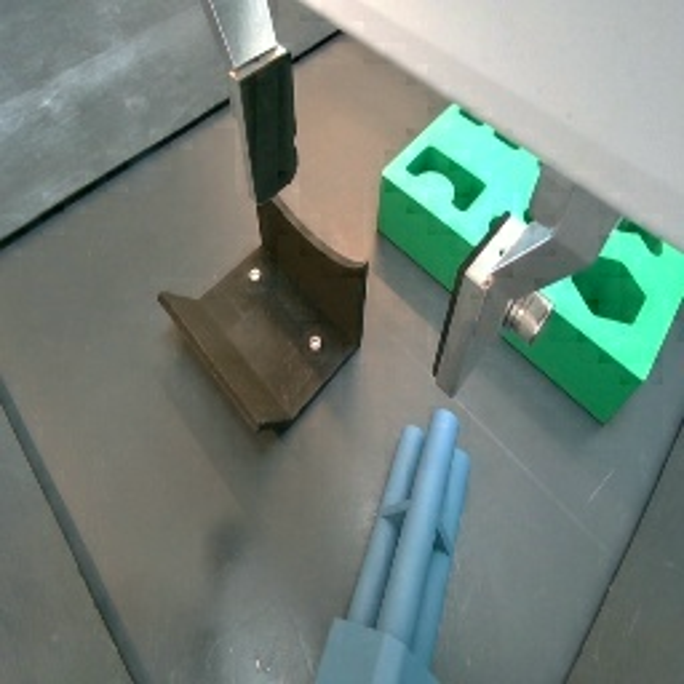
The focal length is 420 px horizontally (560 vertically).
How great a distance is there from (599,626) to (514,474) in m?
0.08

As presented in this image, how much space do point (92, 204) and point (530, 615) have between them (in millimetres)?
458

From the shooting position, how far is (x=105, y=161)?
0.42m

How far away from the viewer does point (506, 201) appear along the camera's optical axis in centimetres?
34.8

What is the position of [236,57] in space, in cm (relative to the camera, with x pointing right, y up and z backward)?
(-3.5, 7.6, -14.8)

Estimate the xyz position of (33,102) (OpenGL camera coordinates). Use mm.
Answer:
(-285, 170, -392)

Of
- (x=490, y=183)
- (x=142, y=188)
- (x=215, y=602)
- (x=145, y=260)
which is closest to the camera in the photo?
(x=215, y=602)

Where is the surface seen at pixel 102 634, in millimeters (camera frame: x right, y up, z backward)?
(-134, -127, -239)

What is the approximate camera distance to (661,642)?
0.733 feet

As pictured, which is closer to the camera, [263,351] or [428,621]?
[428,621]

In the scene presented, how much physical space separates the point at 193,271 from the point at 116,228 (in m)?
0.09

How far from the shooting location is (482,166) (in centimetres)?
36.8

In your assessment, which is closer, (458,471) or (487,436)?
(458,471)

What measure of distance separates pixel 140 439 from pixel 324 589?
15.7 centimetres

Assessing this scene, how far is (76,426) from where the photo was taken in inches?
12.18

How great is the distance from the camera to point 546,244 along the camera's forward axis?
9.6 cm

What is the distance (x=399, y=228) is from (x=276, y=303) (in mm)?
122

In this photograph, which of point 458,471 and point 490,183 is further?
point 490,183

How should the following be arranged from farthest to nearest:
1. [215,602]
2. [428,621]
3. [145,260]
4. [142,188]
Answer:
[142,188]
[145,260]
[215,602]
[428,621]

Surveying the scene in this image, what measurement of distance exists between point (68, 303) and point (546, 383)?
0.40 metres

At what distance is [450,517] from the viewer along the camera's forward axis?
26.1cm

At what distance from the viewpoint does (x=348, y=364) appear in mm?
336

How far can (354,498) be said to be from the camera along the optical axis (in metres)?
0.29
